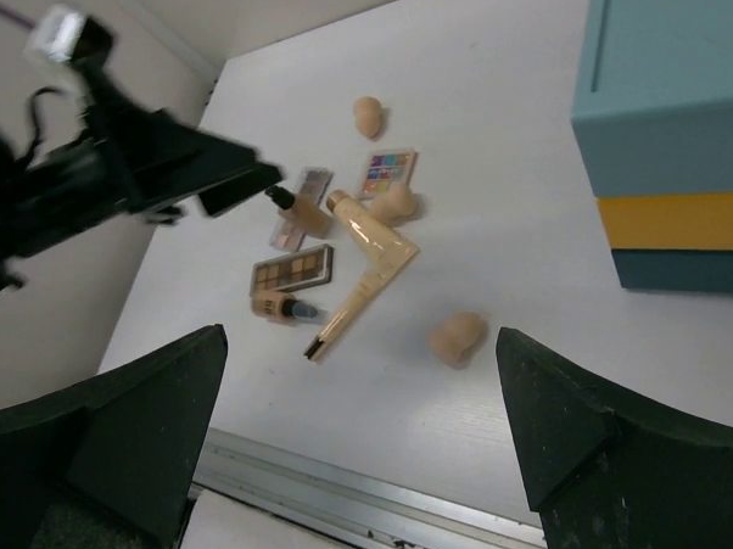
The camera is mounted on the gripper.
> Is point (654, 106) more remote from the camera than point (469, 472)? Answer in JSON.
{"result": false}
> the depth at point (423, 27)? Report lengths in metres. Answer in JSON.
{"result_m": 0.705}
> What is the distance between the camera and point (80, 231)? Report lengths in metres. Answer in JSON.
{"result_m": 0.354}
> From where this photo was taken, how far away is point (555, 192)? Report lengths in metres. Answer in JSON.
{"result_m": 0.485}
